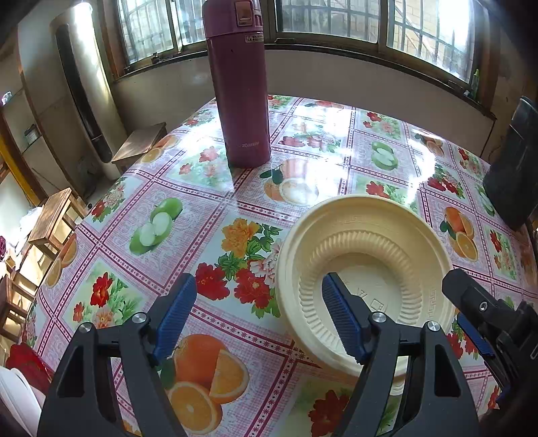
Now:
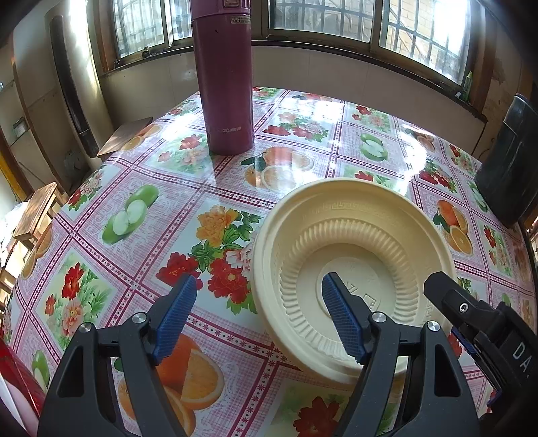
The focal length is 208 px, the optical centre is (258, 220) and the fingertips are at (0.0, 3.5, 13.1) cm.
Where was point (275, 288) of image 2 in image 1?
[295, 294]
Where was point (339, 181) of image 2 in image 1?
[351, 197]
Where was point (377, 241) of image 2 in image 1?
[385, 250]
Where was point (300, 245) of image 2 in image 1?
[316, 255]
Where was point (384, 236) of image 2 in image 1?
[392, 246]
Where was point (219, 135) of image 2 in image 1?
[238, 149]
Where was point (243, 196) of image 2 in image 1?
[263, 209]
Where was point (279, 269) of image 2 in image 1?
[299, 278]
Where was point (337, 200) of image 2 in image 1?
[350, 214]
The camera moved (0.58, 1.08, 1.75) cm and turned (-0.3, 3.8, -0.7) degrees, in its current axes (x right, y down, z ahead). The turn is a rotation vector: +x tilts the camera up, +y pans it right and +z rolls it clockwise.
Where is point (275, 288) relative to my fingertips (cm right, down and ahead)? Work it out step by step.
Same point in image 1: (295, 294)
Lens distortion: small
Corrected for the turn = (295, 294) rotated by (0.3, -3.8, 0.7) degrees = (280, 292)
Disparity in x = 280 - 275 = 5 px, too small to triangulate
Estimated depth ≈ 11.2 cm
Right of the camera = (x - centre x) * depth / focal length = (275 - 258) * 11.2 / 208 = 0.9 cm
Down from the camera = (y - centre y) * depth / focal length = (288 - 220) * 11.2 / 208 = 3.7 cm
Offset = (right, down, depth) - fingertips = (0.9, 3.7, 11.2) - (0.0, 3.5, 13.1) = (0.9, 0.2, -1.9) cm
Between the fingers? yes
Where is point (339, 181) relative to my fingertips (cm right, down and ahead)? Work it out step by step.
Same point in image 1: (351, 197)
Lens distortion: small
Corrected for the turn = (351, 197) rotated by (0.3, -3.8, 0.7) degrees = (335, 198)
Disparity in y = 198 - 181 = 17 px
Pixels from centre = 198 - 220 = -22 px
Depth = (focal length * move down - pixels from centre * move ahead) / disparity = (208 * 1.08 - (-22) * 1.75) / 17 = (224.64 - (-38.5)) / 17 = 263.14 / 17 = 15.5 cm
Right of the camera ≈ 6.4 cm
Down from the camera ≈ -3.1 cm
Offset = (right, down, depth) - fingertips = (6.4, -3.1, 15.5) - (0.0, 3.5, 13.1) = (6.4, -6.6, 2.4) cm
Between the fingers? no
